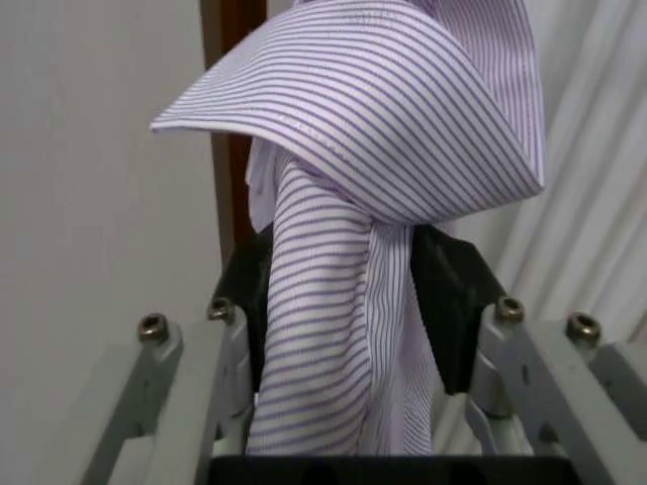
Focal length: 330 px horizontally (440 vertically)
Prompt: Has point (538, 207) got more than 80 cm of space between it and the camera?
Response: No

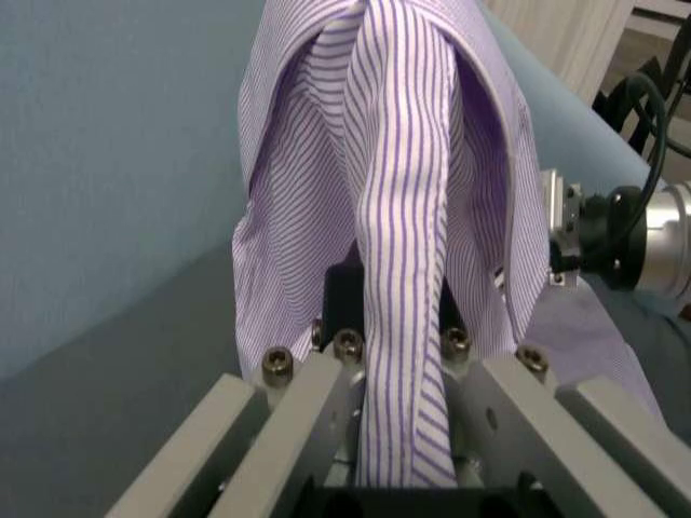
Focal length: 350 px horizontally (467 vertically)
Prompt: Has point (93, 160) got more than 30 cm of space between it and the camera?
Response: Yes

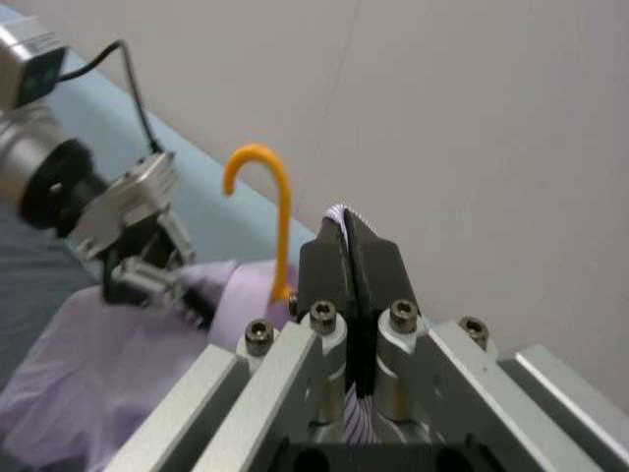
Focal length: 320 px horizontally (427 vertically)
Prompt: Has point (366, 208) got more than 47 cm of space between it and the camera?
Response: Yes

